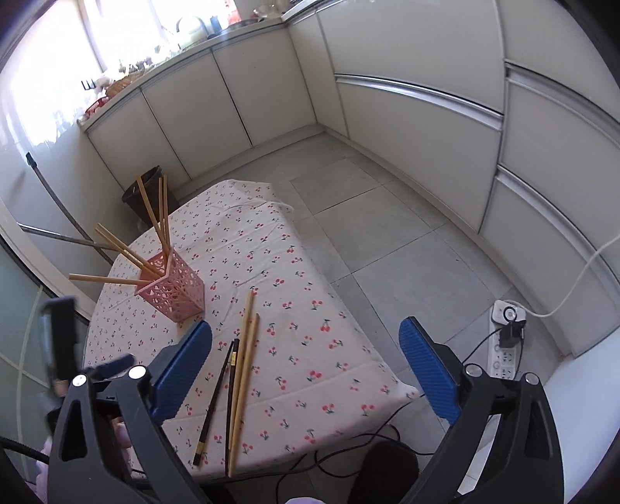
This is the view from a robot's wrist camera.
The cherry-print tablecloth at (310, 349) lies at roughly 28.3 cm from the camera.
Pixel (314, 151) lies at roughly 119.7 cm from the camera.
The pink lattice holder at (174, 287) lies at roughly 31.6 cm from the camera.
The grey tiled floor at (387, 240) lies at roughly 68.8 cm from the camera.
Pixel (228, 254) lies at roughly 44.0 cm from the camera.
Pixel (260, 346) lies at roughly 30.4 cm from the camera.
